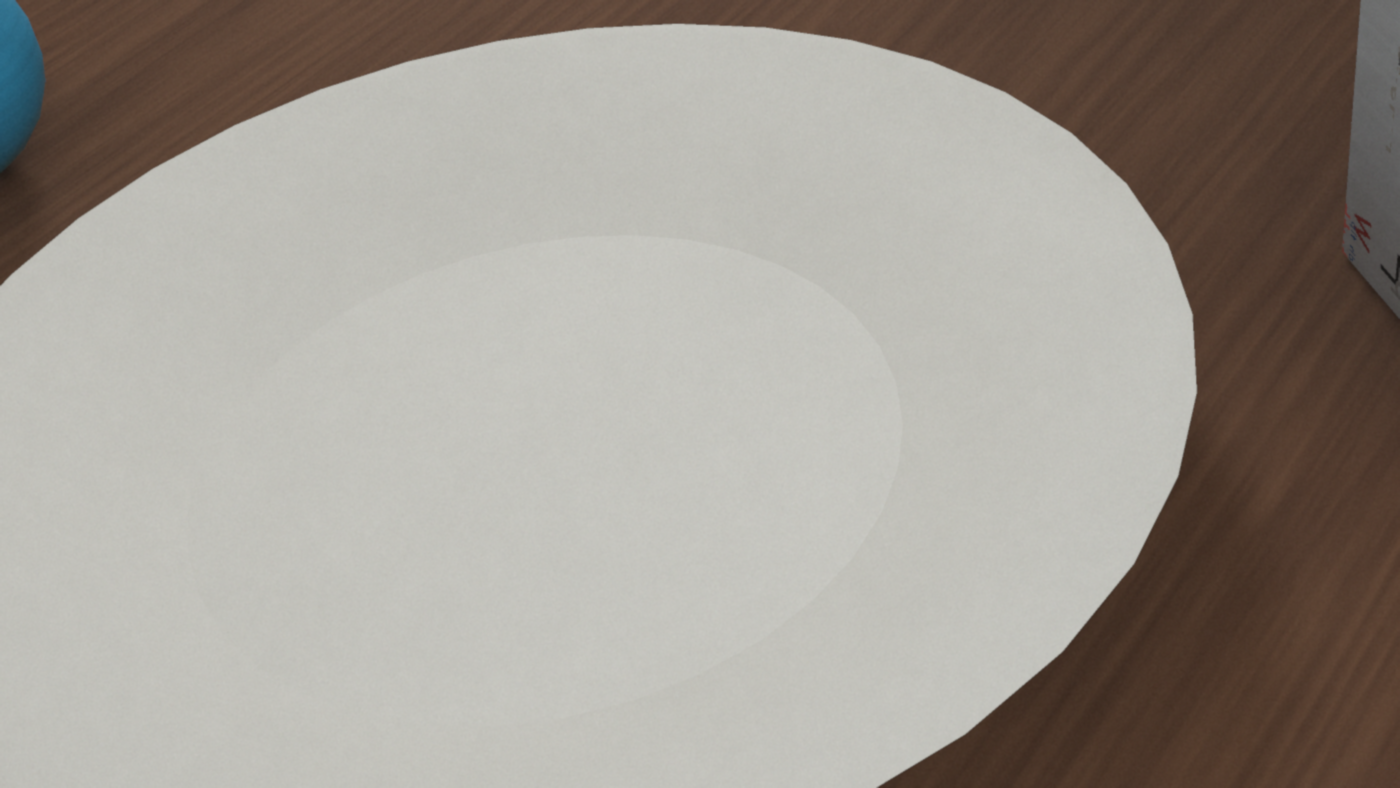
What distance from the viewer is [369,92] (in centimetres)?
34.5

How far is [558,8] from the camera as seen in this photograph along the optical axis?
0.399 metres

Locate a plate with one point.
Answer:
(578, 426)

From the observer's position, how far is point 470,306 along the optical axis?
0.320 metres

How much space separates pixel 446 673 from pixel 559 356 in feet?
0.210

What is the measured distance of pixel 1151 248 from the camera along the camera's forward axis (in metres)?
0.280

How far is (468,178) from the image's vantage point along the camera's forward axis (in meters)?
0.337

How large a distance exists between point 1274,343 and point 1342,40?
84 millimetres

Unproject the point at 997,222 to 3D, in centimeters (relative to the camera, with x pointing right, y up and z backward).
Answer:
(4.4, 2.5, -30.0)

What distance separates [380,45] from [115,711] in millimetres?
182

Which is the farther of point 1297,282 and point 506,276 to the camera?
point 506,276

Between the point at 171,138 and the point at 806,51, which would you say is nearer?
the point at 806,51

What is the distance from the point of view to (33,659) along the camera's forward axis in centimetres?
25.8

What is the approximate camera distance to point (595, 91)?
34.2cm

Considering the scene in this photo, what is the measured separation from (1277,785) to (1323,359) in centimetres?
7.7

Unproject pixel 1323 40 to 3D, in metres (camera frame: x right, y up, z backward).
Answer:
(0.108, 0.061, -0.351)

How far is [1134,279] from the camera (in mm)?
277

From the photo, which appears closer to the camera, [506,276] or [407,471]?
[407,471]
